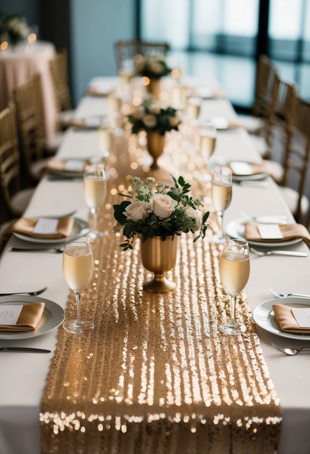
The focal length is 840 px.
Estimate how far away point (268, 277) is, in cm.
217.0
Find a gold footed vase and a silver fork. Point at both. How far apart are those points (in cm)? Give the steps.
Gold footed vase: pixel (159, 262), depth ≈ 205.6 cm
Silver fork: pixel (278, 252), depth ≈ 229.6 cm
Gap across the image ≈ 32.8 cm
Depth gap = 229.6 − 205.6 = 24.0 cm
Straight-line distance = √(gap across the image² + depth gap²) = √(32.8² + 24.0²) = 40.6 cm
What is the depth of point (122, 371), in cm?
180.6
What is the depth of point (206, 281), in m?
2.157
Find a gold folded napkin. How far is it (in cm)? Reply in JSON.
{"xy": [260, 169], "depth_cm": 297.6}
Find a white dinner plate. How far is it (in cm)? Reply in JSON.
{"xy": [239, 233], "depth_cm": 239.3}
